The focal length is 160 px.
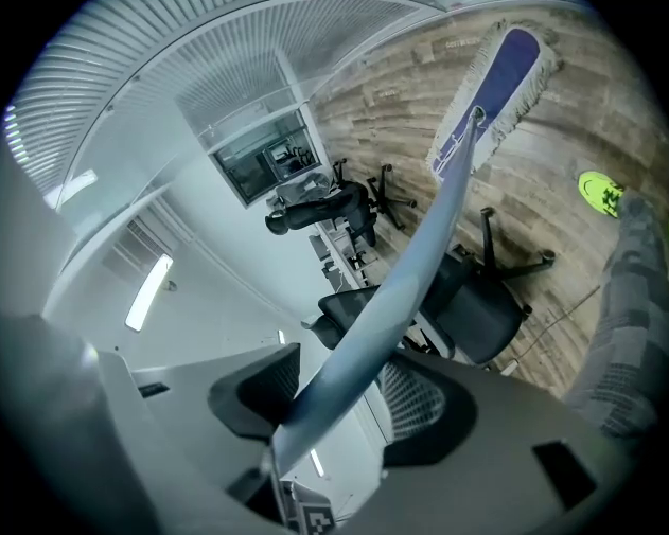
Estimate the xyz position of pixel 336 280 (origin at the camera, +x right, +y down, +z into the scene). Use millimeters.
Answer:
(36, 216, 2691)

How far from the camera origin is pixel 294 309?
17.463 ft

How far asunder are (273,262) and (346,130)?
323.8cm

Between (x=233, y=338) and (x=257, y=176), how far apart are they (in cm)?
355.8

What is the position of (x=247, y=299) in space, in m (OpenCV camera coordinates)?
(-2.467, 0.895, 4.182)

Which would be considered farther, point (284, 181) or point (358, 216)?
point (284, 181)

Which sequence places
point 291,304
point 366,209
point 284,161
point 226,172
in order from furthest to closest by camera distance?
point 291,304
point 284,161
point 226,172
point 366,209

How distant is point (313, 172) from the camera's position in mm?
2297

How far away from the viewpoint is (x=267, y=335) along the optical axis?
13.798ft

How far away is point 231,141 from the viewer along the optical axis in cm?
229.1

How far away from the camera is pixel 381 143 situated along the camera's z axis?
1269 mm

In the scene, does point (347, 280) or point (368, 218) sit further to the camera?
point (347, 280)

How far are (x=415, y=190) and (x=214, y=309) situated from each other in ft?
13.364

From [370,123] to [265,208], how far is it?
8.548 feet

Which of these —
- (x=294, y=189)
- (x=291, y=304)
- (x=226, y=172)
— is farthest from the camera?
(x=291, y=304)

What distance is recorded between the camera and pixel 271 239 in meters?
3.569

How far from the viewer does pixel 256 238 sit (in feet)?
11.147

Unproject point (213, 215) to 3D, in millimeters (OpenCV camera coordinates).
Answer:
(-2430, -1051, 2712)

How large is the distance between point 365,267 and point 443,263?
2.741 metres

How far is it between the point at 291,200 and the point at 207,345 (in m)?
3.013

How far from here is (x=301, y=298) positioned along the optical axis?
512.0 cm

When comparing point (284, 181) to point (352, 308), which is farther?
point (284, 181)

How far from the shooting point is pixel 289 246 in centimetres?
384.4
